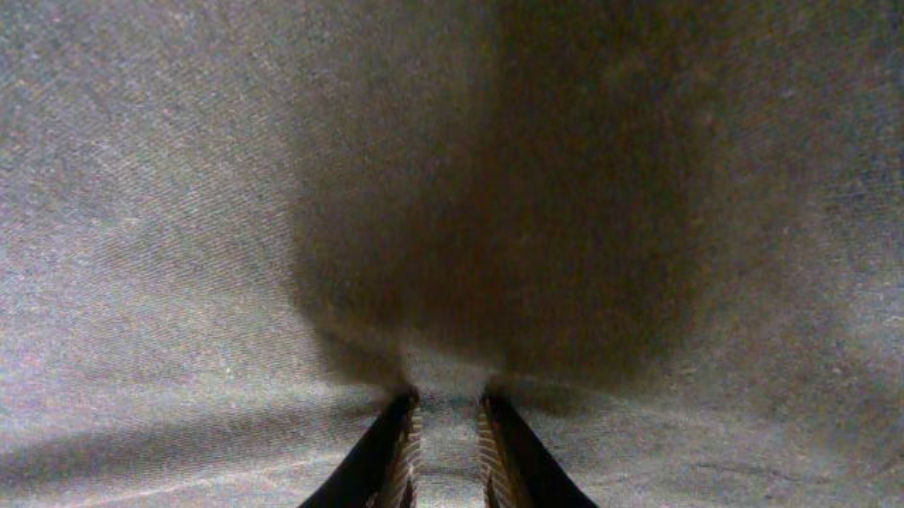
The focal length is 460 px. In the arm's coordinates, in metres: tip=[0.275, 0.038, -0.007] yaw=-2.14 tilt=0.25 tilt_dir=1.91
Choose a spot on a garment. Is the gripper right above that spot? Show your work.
Garment: pixel (346, 196)
Spot straight below the gripper: (449, 405)
Error right in the image ≈ -0.016 m
Error up in the image ≈ 0.048 m
Image right, in the arm's axes = (cos(yaw), sin(yaw)) = (cos(-2.14), sin(-2.14)) = (-0.539, -0.842)
Image up, in the arm's axes = (-sin(yaw), cos(yaw)) = (0.842, -0.539)
Move = error right · image right + error up · image up = -0.016 · (-0.539, -0.842) + 0.048 · (0.842, -0.539) = (0.049, -0.012) m
Goal = tip + move = (0.275, 0.038) + (0.049, -0.012) = (0.324, 0.026) m
Length of the move = √(0.049² + (-0.012)²) = 0.050 m
Lined up (within 0.02 m)? 0.050 ≥ 0.02, so no
